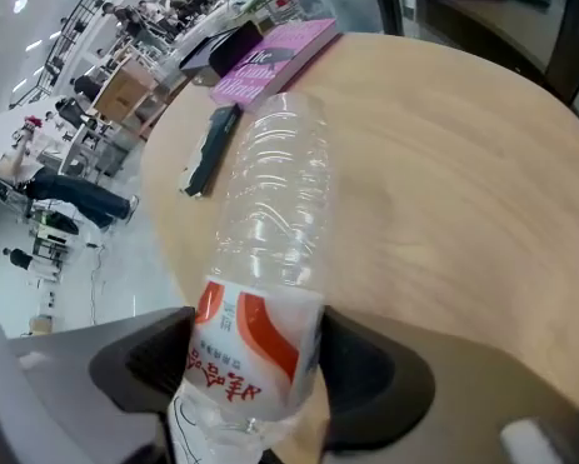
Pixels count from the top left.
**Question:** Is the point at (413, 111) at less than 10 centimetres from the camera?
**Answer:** No

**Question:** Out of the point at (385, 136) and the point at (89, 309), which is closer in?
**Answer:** The point at (385, 136)

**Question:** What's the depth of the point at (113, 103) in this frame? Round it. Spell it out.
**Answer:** One hundred six centimetres

